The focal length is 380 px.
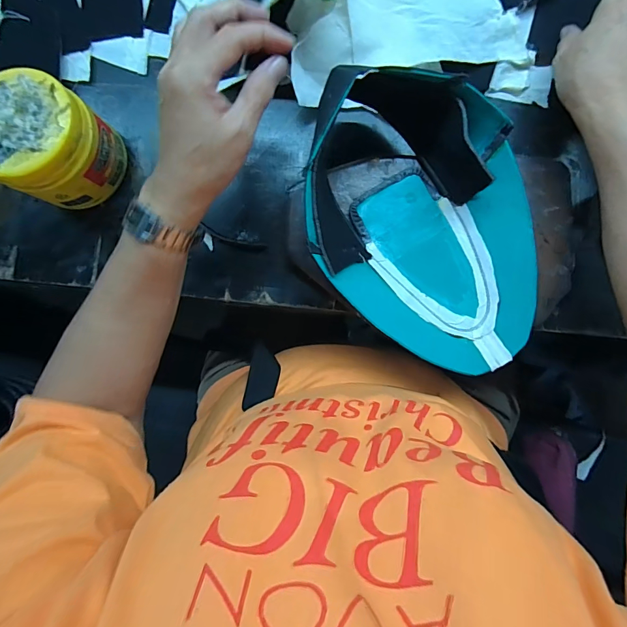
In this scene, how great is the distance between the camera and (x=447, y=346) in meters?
0.342

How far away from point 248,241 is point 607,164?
31.2cm

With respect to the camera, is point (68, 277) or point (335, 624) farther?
point (68, 277)

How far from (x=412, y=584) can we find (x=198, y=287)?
0.941ft

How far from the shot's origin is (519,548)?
203mm

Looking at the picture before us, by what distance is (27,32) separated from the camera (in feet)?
1.185

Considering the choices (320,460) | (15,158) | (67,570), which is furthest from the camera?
(15,158)

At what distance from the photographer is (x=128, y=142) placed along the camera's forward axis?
384 mm

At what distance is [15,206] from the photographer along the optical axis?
1.266ft

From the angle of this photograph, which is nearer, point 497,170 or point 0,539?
point 0,539

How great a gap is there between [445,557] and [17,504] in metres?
0.238

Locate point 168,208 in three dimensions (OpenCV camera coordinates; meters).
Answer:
(-0.103, -0.077, 0.268)

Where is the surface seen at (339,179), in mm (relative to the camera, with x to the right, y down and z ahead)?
(26, -133, 359)

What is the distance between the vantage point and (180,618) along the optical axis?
0.589 feet

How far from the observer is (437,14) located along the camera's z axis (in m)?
0.340

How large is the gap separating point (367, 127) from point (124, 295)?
27.7 cm

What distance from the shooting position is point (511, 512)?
22.4 cm

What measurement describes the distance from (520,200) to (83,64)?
0.448 m

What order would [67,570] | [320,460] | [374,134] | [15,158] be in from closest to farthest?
[67,570] < [320,460] < [15,158] < [374,134]

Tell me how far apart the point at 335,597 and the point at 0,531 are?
18.3 cm

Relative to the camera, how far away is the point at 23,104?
285 mm

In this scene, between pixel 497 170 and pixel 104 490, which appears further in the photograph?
pixel 497 170

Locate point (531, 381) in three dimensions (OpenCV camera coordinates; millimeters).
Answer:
(522, 152, 922)
